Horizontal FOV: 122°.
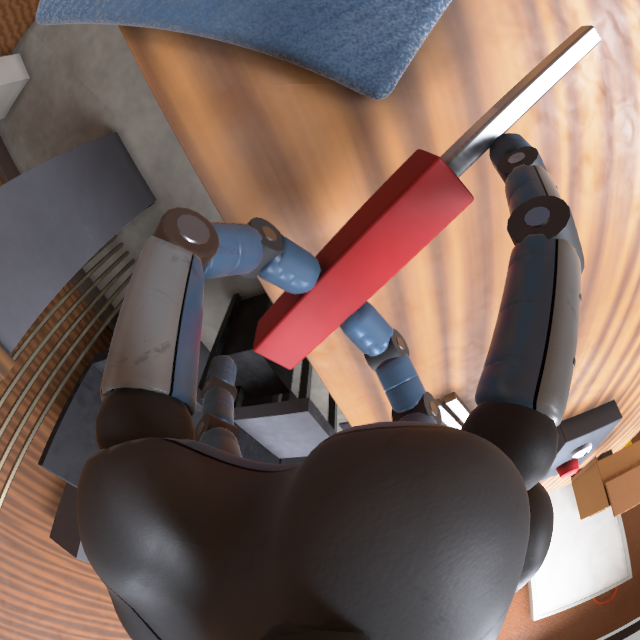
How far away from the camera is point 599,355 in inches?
12.47

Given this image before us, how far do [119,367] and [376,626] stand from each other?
0.063 metres

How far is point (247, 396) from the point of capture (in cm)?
131.6

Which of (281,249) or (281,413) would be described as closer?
(281,249)

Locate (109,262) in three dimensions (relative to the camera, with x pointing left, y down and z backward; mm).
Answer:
(1067, -291, -1249)

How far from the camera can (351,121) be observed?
0.170m

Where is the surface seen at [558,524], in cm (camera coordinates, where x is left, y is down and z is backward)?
(-345.5, 296.3, -264.9)

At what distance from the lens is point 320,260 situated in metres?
0.152

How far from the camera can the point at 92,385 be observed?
80.0 centimetres

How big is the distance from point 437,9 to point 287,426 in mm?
1177

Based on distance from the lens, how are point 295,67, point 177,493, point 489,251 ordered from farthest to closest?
point 489,251
point 295,67
point 177,493

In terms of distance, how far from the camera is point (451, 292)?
10.32 inches

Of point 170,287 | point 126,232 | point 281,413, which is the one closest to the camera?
point 170,287

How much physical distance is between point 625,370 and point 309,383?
1.020 m

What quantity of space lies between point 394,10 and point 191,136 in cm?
16.0

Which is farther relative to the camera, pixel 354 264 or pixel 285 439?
pixel 285 439

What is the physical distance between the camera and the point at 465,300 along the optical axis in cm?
26.7

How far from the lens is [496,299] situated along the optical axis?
0.264 metres

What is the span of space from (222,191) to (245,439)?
1.121 m

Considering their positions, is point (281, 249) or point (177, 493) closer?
point (177, 493)

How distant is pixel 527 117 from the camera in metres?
0.147

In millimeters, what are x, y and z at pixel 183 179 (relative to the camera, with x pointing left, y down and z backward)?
(524, -539, -987)

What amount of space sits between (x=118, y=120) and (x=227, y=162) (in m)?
1.134
